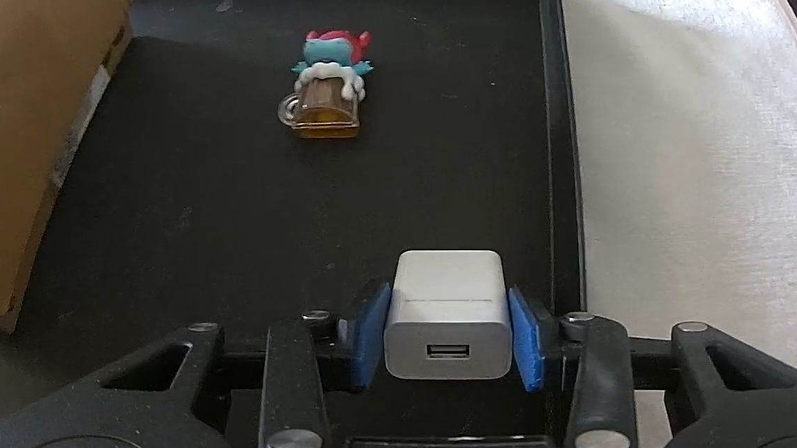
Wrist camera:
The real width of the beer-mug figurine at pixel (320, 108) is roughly 1.2 inches.
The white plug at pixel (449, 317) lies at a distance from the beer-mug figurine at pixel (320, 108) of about 4.8 inches.
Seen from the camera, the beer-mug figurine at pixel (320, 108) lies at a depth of 8.5 inches.
